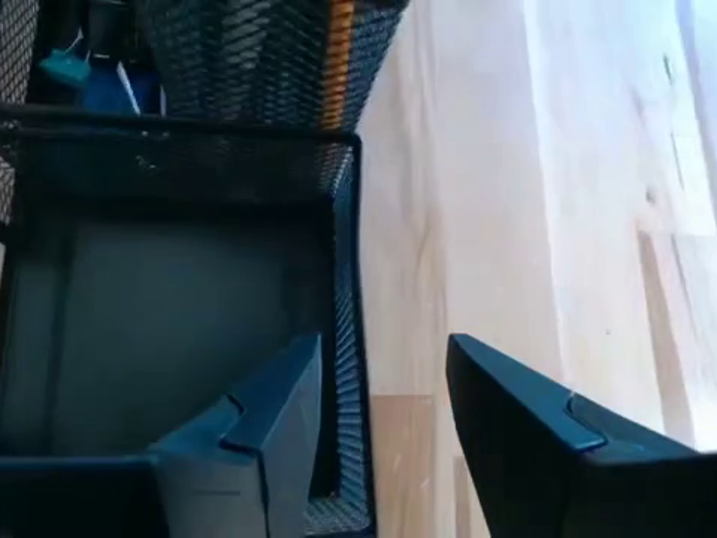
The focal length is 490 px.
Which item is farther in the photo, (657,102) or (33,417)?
(657,102)

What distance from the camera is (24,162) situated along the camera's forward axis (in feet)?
0.455

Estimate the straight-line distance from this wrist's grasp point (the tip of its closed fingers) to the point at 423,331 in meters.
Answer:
0.070

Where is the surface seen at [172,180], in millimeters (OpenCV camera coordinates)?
(-59, -28, 154)

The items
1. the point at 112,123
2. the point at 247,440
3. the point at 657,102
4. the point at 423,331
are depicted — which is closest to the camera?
the point at 247,440

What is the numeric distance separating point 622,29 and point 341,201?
176mm

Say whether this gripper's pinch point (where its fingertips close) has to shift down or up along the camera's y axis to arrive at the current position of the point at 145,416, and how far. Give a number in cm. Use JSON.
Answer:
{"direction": "down", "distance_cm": 2.8}

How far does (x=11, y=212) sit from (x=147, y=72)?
67 millimetres

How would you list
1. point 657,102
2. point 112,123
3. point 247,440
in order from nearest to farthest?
point 247,440 → point 112,123 → point 657,102

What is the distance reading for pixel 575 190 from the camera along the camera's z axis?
206mm

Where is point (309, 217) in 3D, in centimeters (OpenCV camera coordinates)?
(-1.8, -1.9, 17.7)

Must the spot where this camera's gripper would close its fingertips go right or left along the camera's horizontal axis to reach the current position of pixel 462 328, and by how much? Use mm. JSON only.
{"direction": "right", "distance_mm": 31}

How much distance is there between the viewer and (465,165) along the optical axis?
0.650 ft

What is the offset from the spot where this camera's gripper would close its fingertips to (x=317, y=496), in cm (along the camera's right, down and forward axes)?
(-2.1, 5.5, 4.7)

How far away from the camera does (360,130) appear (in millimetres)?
191

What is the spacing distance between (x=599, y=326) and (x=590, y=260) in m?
0.027

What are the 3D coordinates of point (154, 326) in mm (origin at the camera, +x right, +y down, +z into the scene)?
(-67, 19, 158)

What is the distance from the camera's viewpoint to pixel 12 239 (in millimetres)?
152

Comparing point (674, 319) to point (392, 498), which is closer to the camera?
point (392, 498)

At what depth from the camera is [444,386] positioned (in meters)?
0.175

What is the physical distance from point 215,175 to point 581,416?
0.124 m

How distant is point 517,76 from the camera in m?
0.215

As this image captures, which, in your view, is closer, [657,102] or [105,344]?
[105,344]

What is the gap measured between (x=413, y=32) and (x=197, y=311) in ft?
0.481

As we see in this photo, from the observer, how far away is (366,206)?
18.4 centimetres

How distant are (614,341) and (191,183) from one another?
17.0 cm

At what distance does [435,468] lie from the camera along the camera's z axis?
16.8 cm
